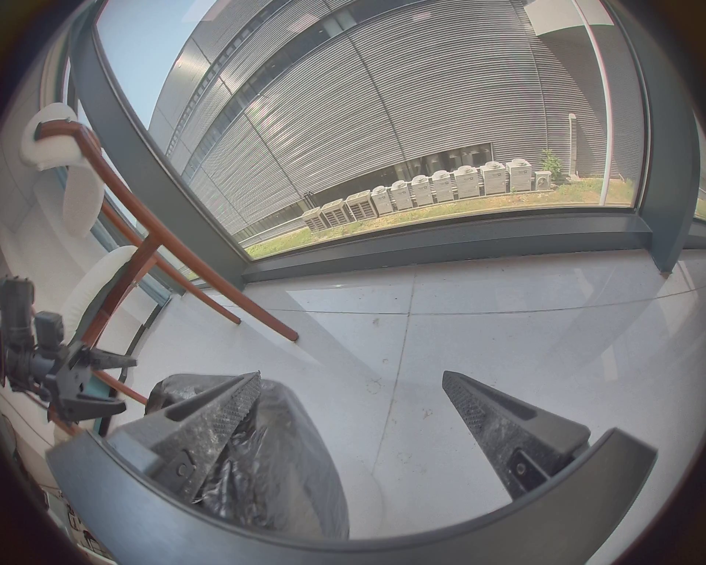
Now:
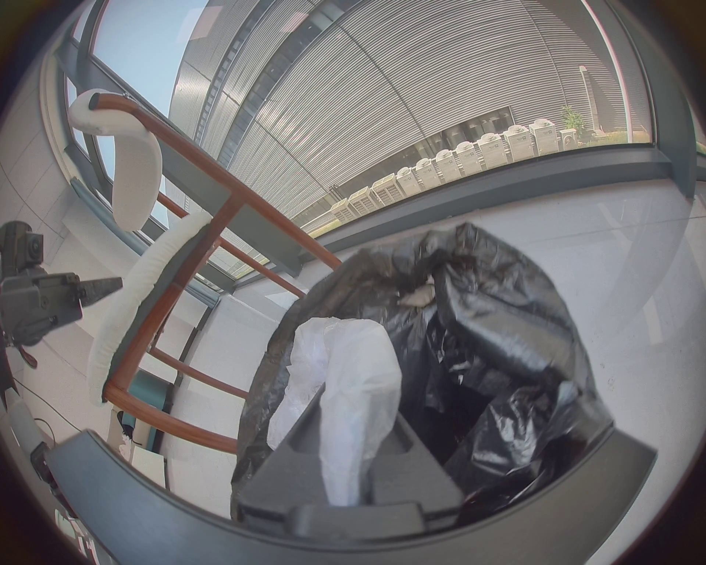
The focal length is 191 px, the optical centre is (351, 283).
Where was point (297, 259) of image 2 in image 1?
[241, 278]
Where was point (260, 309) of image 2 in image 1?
[201, 321]
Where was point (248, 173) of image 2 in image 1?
[200, 184]
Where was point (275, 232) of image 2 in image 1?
[221, 247]
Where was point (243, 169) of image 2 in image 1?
[196, 178]
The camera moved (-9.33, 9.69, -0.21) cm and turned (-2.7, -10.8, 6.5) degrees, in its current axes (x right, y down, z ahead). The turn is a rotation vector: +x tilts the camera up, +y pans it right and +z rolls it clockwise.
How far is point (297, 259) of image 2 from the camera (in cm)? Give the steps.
In image 1: (241, 278)
Lens distortion: too large to triangulate
Estimated depth ≈ 92.2 cm
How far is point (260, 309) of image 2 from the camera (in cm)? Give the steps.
In image 1: (201, 321)
Lens distortion: too large to triangulate
Estimated depth ≈ 101.2 cm
